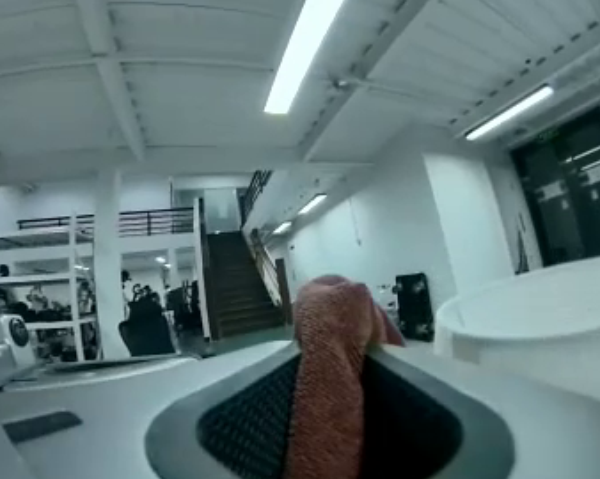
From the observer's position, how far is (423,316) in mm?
3133

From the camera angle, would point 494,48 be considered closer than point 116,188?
Yes

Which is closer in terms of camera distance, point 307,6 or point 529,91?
point 307,6

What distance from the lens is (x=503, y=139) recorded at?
3469 mm

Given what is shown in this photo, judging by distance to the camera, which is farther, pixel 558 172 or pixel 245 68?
pixel 558 172

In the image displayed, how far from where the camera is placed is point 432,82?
7.595 feet

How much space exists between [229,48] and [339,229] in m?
3.69

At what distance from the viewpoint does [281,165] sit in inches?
133.52

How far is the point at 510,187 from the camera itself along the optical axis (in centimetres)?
356.6

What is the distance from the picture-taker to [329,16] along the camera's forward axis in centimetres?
116.0

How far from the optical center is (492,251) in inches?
121.80

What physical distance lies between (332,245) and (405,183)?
2.19 metres

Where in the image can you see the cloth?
[311, 476]

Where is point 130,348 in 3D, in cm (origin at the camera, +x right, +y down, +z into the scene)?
(-123.3, 79.8, 176.1)

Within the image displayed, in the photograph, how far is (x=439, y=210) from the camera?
2.89m

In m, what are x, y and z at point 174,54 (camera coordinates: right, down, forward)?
(-0.986, -1.369, 1.687)

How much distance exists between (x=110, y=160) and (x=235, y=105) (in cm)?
158.2

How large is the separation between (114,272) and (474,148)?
16.178ft
